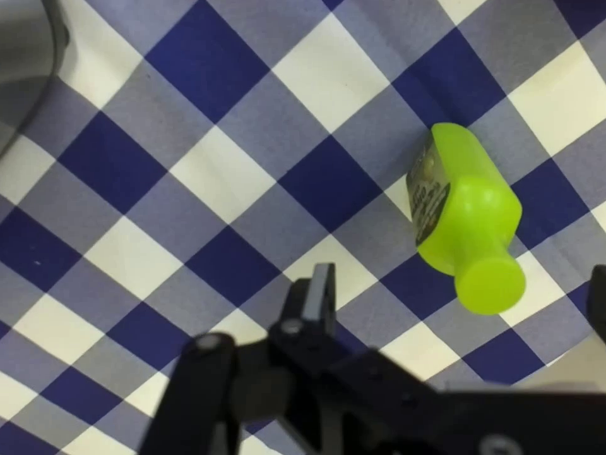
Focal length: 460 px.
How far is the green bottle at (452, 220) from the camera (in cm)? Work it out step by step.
True size ≈ 4.4 cm
Edge pixels: (415, 227), (521, 209)
Size in pixels = sqrt((521 - 415)^2 + (227 - 209)^2) = 108 px
Distance = focal length * true size / size in pixels = 460 * 4.4 / 108 = 18.7 cm
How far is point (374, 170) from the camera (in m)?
0.258
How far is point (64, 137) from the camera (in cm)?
24.6
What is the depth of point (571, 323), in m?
0.311
